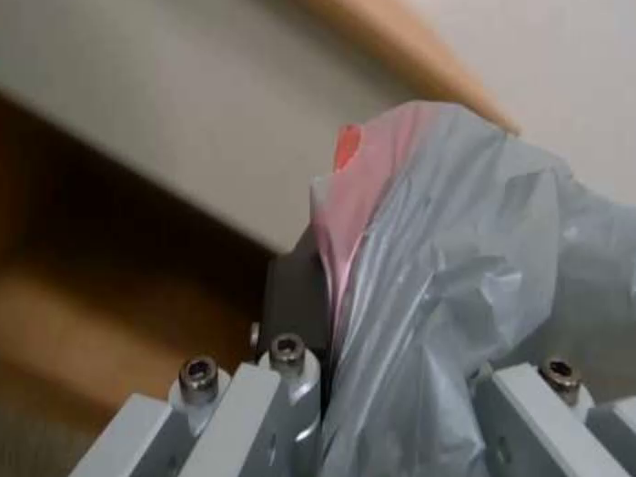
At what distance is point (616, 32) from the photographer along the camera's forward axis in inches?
24.56

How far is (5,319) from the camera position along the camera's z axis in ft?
1.433

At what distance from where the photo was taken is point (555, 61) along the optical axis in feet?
2.081

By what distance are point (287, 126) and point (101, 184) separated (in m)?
0.412

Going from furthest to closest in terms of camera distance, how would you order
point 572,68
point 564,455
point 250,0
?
point 572,68 > point 250,0 > point 564,455

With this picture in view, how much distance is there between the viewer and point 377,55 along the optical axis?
11.56 inches

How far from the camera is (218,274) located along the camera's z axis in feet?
2.112

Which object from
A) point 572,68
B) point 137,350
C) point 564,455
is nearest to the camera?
point 564,455

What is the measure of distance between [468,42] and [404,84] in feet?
1.211

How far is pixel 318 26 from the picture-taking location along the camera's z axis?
28.9 cm

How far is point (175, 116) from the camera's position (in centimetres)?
31.1

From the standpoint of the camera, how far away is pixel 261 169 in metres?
0.330

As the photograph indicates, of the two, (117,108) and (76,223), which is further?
(76,223)

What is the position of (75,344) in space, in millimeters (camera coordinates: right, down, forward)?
(-256, 84, 461)

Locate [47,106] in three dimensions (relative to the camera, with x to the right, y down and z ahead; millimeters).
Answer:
(-188, -69, 304)

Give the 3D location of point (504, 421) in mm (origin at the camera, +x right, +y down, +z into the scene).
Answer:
(36, 26, 86)

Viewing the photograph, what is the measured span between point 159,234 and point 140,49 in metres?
0.363

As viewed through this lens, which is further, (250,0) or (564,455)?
(250,0)

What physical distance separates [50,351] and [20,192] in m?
0.125

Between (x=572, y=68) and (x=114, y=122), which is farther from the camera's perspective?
(x=572, y=68)

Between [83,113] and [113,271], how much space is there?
0.897ft

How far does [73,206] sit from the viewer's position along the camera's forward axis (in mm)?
572

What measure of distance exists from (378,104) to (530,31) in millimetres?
419
